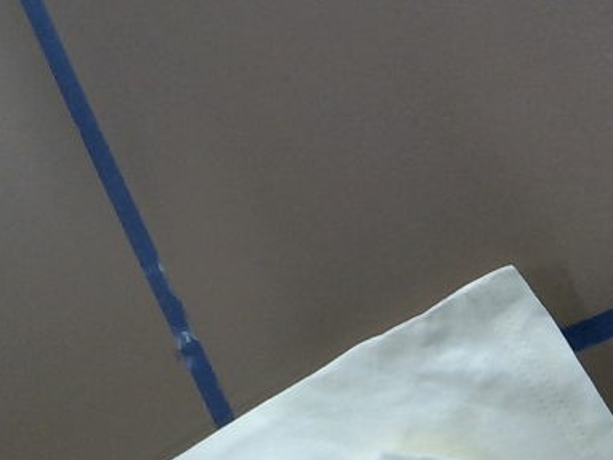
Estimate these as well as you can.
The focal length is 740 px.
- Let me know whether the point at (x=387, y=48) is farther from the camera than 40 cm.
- nope
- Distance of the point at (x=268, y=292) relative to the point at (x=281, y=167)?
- 5.2 cm
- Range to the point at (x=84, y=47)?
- 32.7 cm
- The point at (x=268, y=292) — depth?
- 31.0 cm
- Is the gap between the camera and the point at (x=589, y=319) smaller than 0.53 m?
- yep
